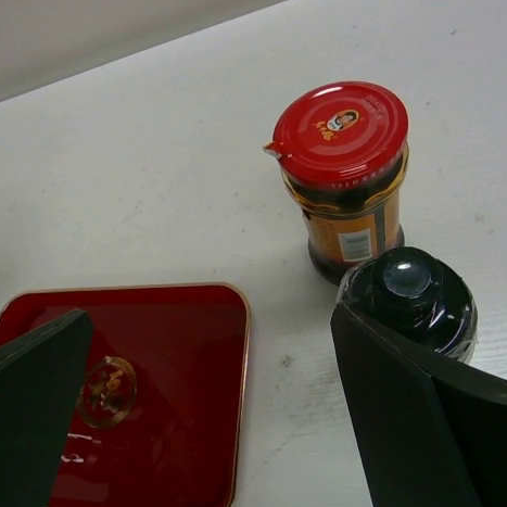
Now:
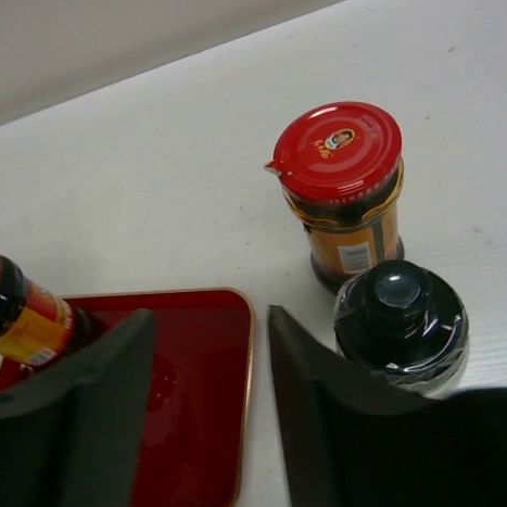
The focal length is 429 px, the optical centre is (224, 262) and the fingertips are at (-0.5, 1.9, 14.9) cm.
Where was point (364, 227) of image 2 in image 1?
[366, 213]
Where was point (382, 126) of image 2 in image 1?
[388, 107]
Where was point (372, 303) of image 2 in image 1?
[380, 292]
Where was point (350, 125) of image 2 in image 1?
[354, 106]
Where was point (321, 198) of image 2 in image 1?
[323, 182]
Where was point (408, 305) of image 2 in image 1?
[418, 295]
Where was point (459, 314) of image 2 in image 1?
[468, 304]
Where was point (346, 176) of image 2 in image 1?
[350, 159]
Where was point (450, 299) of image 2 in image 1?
[458, 288]
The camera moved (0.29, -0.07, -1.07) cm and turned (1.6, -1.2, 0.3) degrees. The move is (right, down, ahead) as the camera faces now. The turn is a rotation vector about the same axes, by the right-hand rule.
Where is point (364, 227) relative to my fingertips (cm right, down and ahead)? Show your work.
Match in image 1: (366, 213)
Lens distortion: small, but the point shifts too little to triangulate reliably
Depth by eye ≈ 23.5 cm
Right of the camera = (x - centre x) × depth / focal length = (364 - 224) × 23.5 / 429 = 7.7 cm
Down from the camera = (y - centre y) × depth / focal length = (227 - 262) × 23.5 / 429 = -1.9 cm
From the fingertips = (right, down, depth) - fingertips = (7.7, -1.9, 23.5) - (-0.5, 1.9, 14.9) = (8.2, -3.8, 8.6) cm
Would closing now pinch that exact spot? no
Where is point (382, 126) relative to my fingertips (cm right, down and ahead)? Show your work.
Match in image 1: (388, 107)
Lens distortion: small
With the camera's turn undone = (388, 107) rotated by (-1.6, 1.2, -0.3) degrees = (396, 118)
Parallax in x = 396 - 382 = 14 px
Pixels from centre = 396 - 224 = 172 px
Depth = (focal length × move right - pixels from centre × move ahead) / parallax = (429 × 0.29 - 172 × (-1.07)) / 14 = (124.41 - (-184.04)) / 14 = 308.45 / 14 = 22.0 cm
Right of the camera = (x - centre x) × depth / focal length = (382 - 224) × 22.0 / 429 = 8.1 cm
Down from the camera = (y - centre y) × depth / focal length = (126 - 262) × 22.0 / 429 = -7.0 cm
From the fingertips = (right, down, depth) - fingertips = (8.1, -7.0, 22.0) - (-0.5, 1.9, 14.9) = (8.6, -8.9, 7.1) cm
Would closing now pinch that exact spot? no
